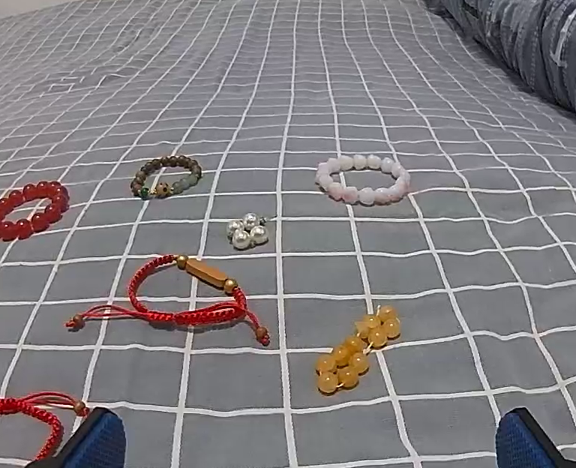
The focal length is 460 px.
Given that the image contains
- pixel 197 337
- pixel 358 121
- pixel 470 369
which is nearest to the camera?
pixel 470 369

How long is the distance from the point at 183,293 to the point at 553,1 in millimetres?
627

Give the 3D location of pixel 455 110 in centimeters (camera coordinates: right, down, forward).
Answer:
(20.1, -15.4, 52.5)

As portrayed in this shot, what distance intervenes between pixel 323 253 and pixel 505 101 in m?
0.47

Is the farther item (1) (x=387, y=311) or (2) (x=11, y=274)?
(2) (x=11, y=274)

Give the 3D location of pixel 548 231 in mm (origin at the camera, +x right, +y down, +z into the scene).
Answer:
(191, -6, 302)

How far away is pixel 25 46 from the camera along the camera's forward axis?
902mm

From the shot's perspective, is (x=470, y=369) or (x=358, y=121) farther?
(x=358, y=121)

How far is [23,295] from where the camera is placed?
0.25 metres

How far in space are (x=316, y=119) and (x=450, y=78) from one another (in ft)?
1.02

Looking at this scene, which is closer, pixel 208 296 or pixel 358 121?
pixel 208 296

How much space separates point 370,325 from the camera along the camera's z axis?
23.6cm

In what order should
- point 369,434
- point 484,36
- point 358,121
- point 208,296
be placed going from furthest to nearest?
point 484,36 → point 358,121 → point 208,296 → point 369,434

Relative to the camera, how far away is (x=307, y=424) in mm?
188

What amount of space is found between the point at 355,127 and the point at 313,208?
0.561 ft

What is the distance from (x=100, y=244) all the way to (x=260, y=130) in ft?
0.71

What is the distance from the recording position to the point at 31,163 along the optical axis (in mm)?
413

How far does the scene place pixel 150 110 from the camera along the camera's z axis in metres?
0.52

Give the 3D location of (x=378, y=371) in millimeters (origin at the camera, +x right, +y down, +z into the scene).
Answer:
(44, 66, 213)

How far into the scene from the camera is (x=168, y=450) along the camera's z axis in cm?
17.4

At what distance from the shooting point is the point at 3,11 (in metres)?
1.10

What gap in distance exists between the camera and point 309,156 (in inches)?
15.69

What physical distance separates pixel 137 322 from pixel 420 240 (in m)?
0.18
